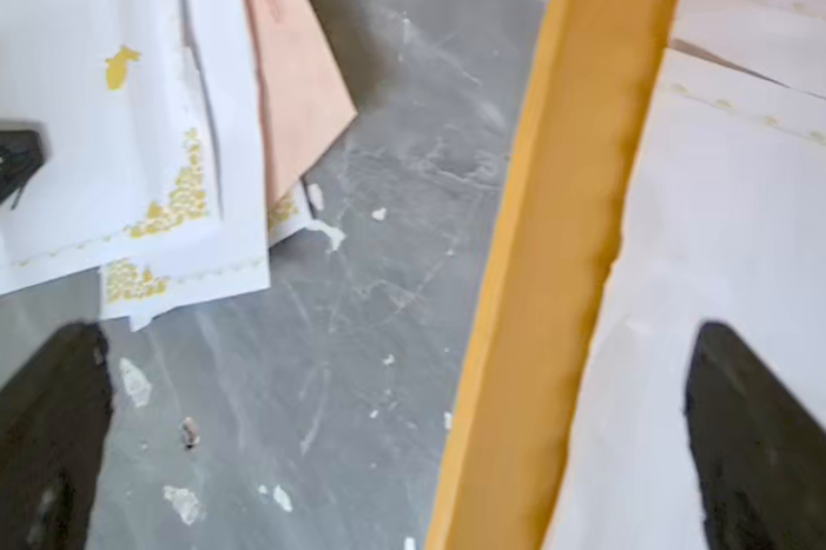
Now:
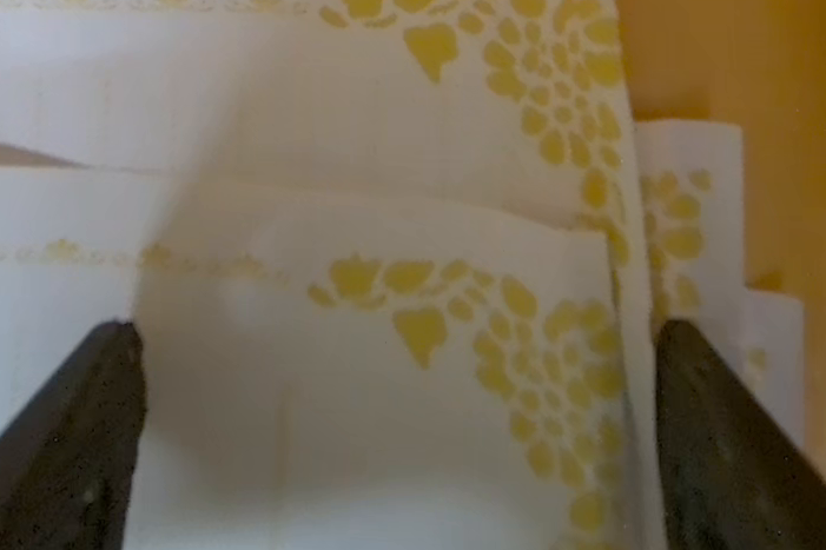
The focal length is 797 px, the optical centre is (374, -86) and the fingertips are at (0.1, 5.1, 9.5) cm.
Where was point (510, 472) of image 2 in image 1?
out of view
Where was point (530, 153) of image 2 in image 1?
out of view
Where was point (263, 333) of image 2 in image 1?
out of view
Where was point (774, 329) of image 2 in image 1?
out of view
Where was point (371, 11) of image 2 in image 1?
out of view
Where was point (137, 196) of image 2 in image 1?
[812, 106]
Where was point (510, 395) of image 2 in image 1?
out of view
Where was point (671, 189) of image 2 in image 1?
out of view
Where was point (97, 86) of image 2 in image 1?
[800, 51]
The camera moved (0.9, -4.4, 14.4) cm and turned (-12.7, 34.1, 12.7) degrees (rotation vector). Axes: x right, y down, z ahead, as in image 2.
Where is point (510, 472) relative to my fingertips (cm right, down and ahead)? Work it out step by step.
Match in image 1: out of view, so can't triangulate
Depth ≈ 9.3 cm
Right of the camera ≈ 1.6 cm
Down from the camera ≈ 6.1 cm
Offset = (right, down, depth) - fingertips = (1.6, 6.1, 9.3) - (0.1, 5.1, 9.5) = (1.5, 1.0, -0.2) cm
Would closing now pinch that exact spot? yes
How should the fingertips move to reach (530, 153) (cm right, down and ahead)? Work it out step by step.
Match in image 1: out of view, so can't triangulate
Depth ≈ 9.5 cm
Right of the camera ≈ 1.9 cm
Down from the camera ≈ 2.7 cm
Offset = (right, down, depth) - fingertips = (1.9, 2.7, 9.5) - (0.1, 5.1, 9.5) = (1.8, -2.4, 0.0) cm
Would closing now pinch that exact spot? no
